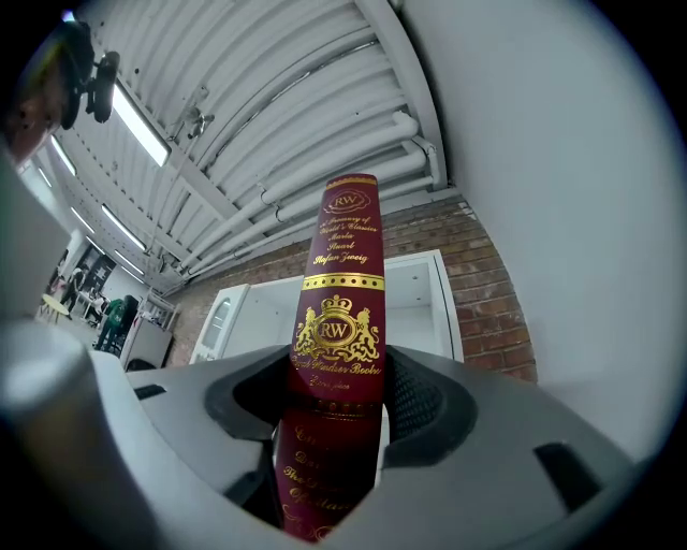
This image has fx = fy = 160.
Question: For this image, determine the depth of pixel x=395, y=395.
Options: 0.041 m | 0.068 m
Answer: 0.068 m

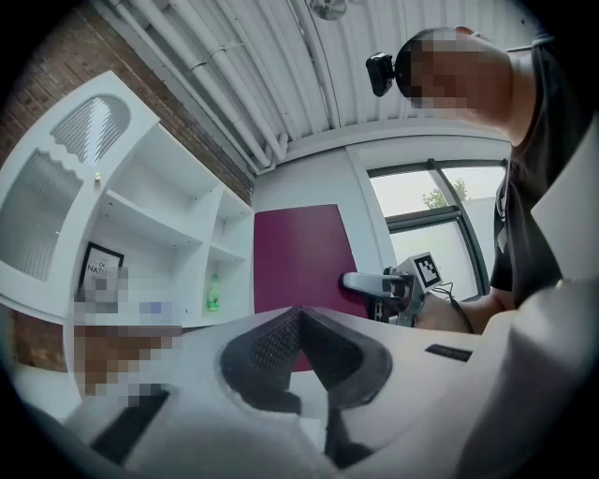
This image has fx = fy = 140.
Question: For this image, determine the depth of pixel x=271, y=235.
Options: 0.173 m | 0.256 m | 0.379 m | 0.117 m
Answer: 0.256 m

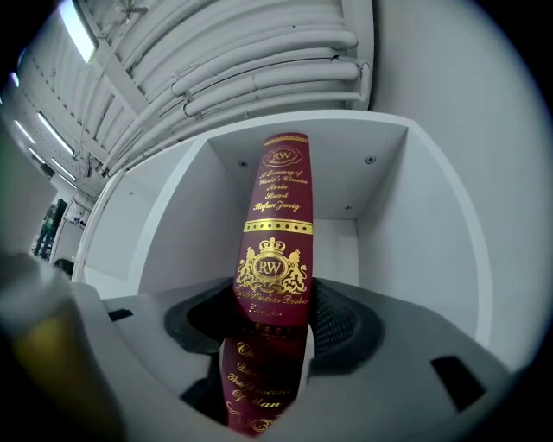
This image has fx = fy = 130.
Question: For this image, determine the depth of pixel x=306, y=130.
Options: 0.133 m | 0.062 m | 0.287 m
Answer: 0.133 m

